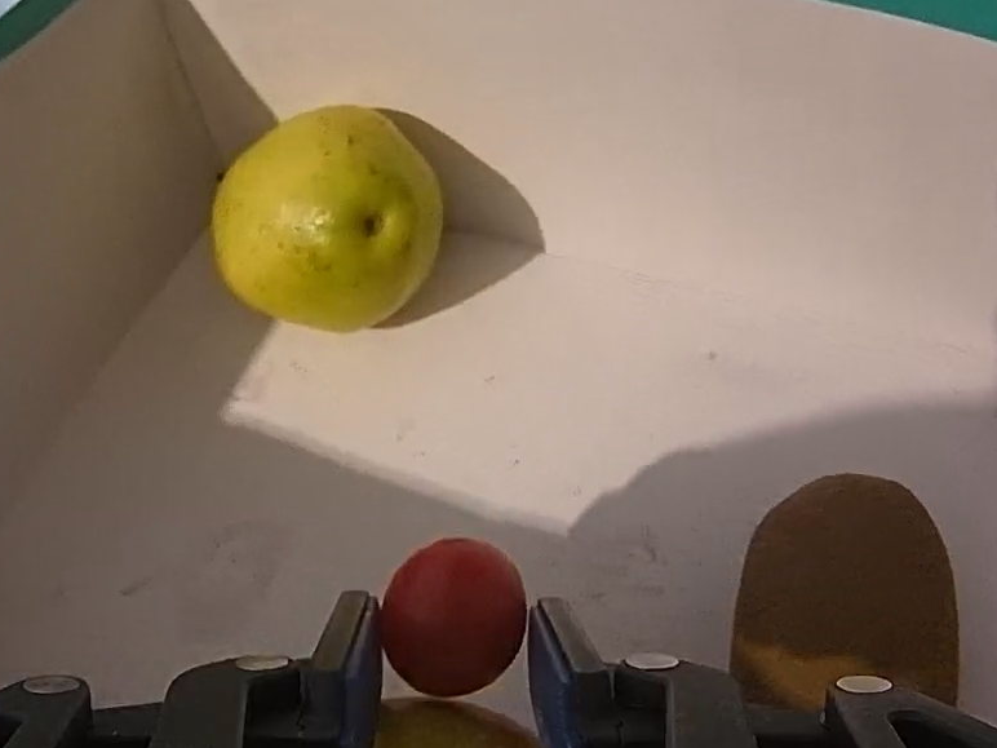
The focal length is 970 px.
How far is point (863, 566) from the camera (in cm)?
17.3
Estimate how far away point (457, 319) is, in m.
0.270
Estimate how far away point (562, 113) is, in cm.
23.9
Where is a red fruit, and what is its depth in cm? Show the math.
Position in the image: (453, 616)
Endpoints: (453, 538), (453, 696)
Size in pixels = 696 − 538 = 158 px
True size ≈ 2.5 cm
Distance from the camera = focal length × true size / size in pixels = 970 × 2.5 / 158 = 15.3 cm
